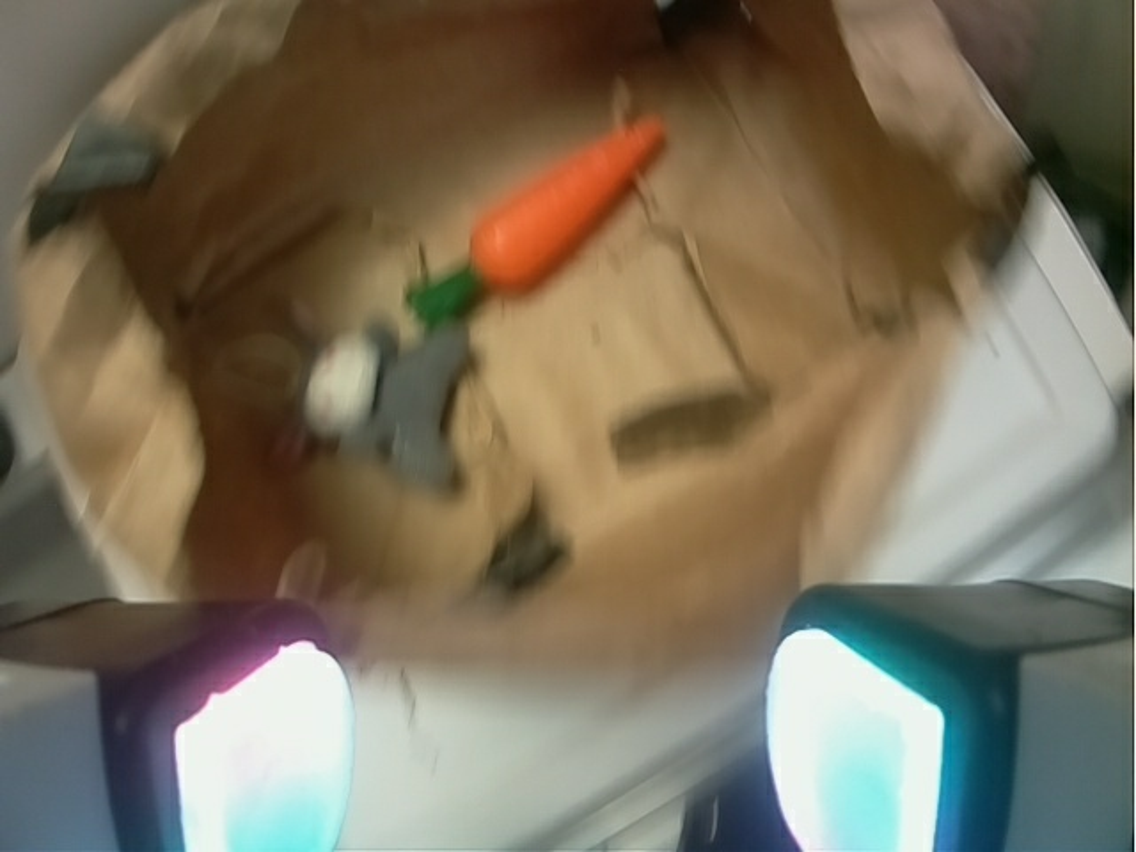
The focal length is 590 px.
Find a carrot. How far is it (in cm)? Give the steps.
Location: (560, 210)
Edges: (427, 326), (655, 117)
Apparent size = √((655 − 427)² + (326 − 117)²) = 309 px
Real size ≈ 12.7 cm
Depth = focal length × real size / apparent size = 590 × 12.7 / 309 = 24.2 cm
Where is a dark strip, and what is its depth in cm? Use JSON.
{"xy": [686, 421], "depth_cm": 23.2}
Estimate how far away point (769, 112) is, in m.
0.24
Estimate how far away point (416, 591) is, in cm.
23.0
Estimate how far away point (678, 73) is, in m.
0.24
